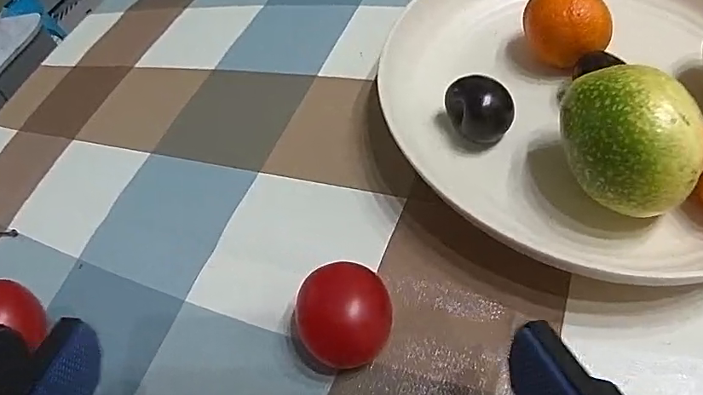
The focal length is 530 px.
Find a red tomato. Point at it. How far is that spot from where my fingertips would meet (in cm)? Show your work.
Where the fingertips would meet: pixel (307, 329), depth ≈ 12.9 cm
Red tomato: pixel (342, 311), depth ≈ 14.5 cm
Ahead = object depth - fingertip depth = 14.5 - 12.9 = 1.6 cm
Right of the fingertips ≈ 1.0 cm
Down from the fingertips ≈ -0.1 cm
Straight-line distance = √(ahead² + right² + down²) = √(1.6² + 1.0² + (-0.1)²) = 1.9 cm
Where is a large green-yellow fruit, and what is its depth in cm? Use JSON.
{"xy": [636, 142], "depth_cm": 12.9}
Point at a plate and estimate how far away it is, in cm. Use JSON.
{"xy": [517, 188], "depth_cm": 17.9}
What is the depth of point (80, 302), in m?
0.204
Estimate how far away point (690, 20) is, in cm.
19.8
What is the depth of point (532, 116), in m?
0.199
